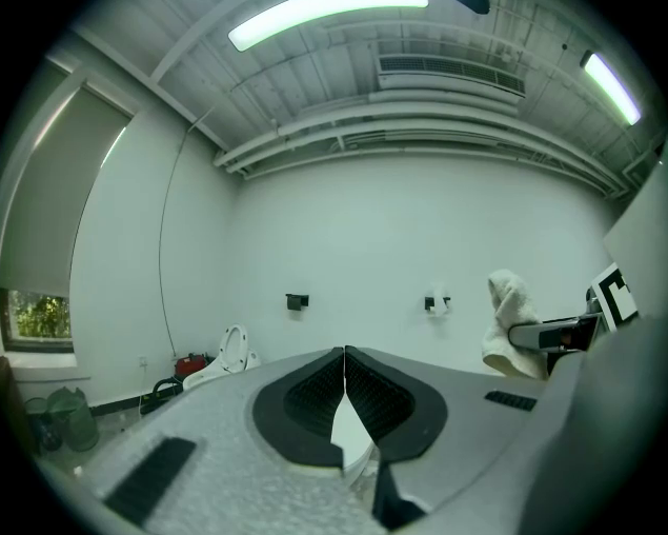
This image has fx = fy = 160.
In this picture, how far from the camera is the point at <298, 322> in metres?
1.36 metres.
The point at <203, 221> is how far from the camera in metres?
1.42 metres.
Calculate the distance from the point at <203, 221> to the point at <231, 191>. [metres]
0.59 metres.
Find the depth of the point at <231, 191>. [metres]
1.74 metres.
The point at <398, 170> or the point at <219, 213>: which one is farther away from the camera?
The point at <219, 213>.
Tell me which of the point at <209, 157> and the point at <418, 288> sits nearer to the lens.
The point at <418, 288>.
